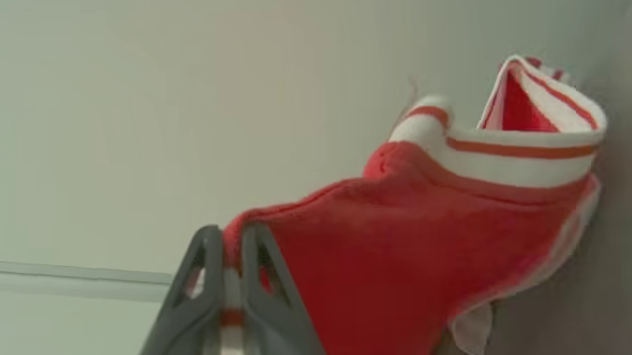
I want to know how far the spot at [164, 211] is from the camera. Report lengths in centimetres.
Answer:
53.8 centimetres from the camera.
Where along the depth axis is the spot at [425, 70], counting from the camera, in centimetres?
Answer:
It's about 46.3 centimetres away.
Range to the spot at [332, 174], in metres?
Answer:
I'd say 0.532 metres.
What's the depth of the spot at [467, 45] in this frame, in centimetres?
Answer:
Somewhere near 45.1 centimetres.
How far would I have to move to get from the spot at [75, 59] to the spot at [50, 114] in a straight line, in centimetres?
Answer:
Roughly 7.2 centimetres.
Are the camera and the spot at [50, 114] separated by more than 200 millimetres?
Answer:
yes
